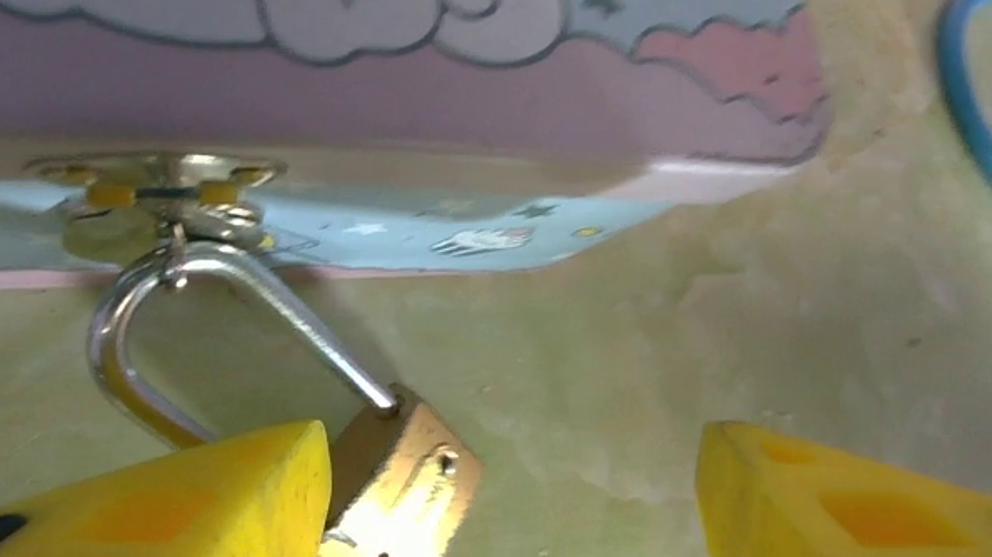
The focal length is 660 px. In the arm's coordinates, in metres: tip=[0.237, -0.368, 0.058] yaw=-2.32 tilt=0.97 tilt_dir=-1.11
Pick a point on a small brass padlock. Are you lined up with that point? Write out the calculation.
Small brass padlock: pixel (397, 502)
Going straight down, the gripper lands at: (452, 422)
Offset right in the image ~ -0.009 m
Offset up in the image ~ -0.012 m
Image right, in the arm's axes = (cos(yaw), sin(yaw)) = (cos(-2.32), sin(-2.32)) = (-0.681, -0.732)
Image up, in the arm's axes = (-sin(yaw), cos(yaw)) = (0.732, -0.681)
Move = offset right * image right + offset up * image up = -0.009 * (-0.681, -0.732) + (-0.012) * (0.732, -0.681) = (-0.003, 0.015) m
Goal = tip + move = (0.237, -0.368) + (-0.003, 0.015) = (0.234, -0.353) m
Distance to move = sqrt((-0.003)**2 + 0.015**2) = 0.015 m
Lined up (within 0.02 m)? 0.015 < 0.02, so yes
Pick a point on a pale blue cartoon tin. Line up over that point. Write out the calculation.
Pale blue cartoon tin: pixel (474, 144)
Going straight down, the gripper lands at: (452, 422)
Offset right in the image ~ -0.022 m, after correcting for the viewing angle (in raw pixels, the point is right of the landing spot)
Offset up in the image ~ 0.025 m
Image right, in the arm's axes = (cos(yaw), sin(yaw)) = (cos(-2.32), sin(-2.32)) = (-0.681, -0.732)
Image up, in the arm's axes = (-sin(yaw), cos(yaw)) = (0.732, -0.681)
Move = offset right * image right + offset up * image up = -0.022 * (-0.681, -0.732) + 0.025 * (0.732, -0.681) = (0.033, -0.001) m
Goal = tip + move = (0.237, -0.368) + (0.033, -0.001) = (0.270, -0.369) m
Distance to move = sqrt(0.033**2 + (-0.001)**2) = 0.033 m
Lined up before the move (within 0.02 m)? 0.033 >= 0.02, so no
